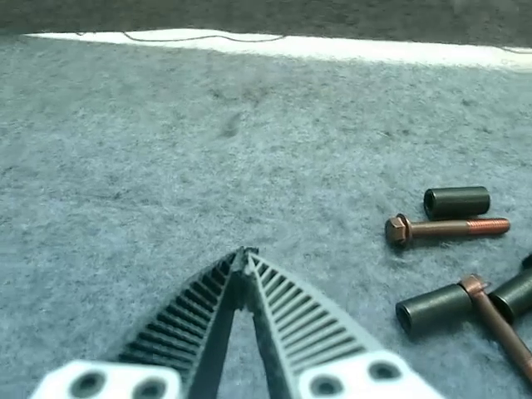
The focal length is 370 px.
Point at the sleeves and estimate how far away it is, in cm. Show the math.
Location: (456, 202)
Edges: (456, 187), (457, 218)
Span in the image = sqrt((457 - 456)^2 + (218 - 187)^2) = 31 px
True span ≈ 1.9 cm
Depth = focal length * true span / span in the image = 370 * 1.9 / 31 = 22.7 cm
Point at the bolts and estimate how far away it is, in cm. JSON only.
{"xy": [449, 226], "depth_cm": 22.5}
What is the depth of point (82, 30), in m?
0.376
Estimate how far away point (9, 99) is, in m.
0.320
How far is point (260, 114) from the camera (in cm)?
29.7
